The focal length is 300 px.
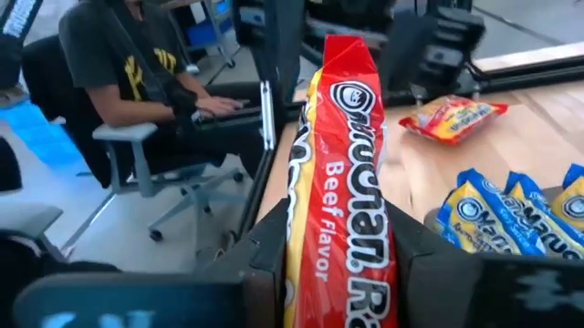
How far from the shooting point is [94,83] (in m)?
1.00

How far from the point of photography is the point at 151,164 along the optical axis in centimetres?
125.8

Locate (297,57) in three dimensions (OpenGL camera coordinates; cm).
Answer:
(0.4, 6.8, -18.8)

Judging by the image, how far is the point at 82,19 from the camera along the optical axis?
946mm

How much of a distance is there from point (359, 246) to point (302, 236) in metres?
0.01

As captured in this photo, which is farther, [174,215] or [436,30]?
[174,215]

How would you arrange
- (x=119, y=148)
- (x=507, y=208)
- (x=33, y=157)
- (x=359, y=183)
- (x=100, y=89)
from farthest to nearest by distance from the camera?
1. (x=33, y=157)
2. (x=119, y=148)
3. (x=100, y=89)
4. (x=507, y=208)
5. (x=359, y=183)

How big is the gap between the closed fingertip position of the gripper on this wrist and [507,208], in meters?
0.20

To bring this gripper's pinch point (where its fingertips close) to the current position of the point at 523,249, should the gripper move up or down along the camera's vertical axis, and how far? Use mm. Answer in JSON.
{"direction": "down", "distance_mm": 42}

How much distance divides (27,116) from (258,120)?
114.31 inches

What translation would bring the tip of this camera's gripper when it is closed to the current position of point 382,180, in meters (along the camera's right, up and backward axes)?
(0.134, -0.008, -0.360)

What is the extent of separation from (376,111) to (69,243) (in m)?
2.23

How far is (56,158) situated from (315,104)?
3495 mm

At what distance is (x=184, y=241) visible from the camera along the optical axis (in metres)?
1.58

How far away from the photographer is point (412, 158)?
0.49 metres

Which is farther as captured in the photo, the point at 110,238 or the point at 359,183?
the point at 110,238

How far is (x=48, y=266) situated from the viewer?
2.190 ft

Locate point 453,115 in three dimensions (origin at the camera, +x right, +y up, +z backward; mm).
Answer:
(276, 83, -502)

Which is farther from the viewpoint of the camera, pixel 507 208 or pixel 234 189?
pixel 234 189

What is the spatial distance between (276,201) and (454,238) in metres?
0.28

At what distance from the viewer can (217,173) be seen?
5.726 ft

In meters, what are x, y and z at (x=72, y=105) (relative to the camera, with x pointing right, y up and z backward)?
(-0.821, 0.221, -1.101)

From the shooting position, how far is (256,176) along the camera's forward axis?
1.822 feet

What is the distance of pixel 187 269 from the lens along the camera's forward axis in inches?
56.25

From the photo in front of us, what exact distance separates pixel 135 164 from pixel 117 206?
1.03 metres

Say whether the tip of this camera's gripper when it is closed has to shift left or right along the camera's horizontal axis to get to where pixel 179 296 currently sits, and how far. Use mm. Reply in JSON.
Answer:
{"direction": "left", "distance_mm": 24}

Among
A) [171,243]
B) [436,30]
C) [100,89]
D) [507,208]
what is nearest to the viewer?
[436,30]
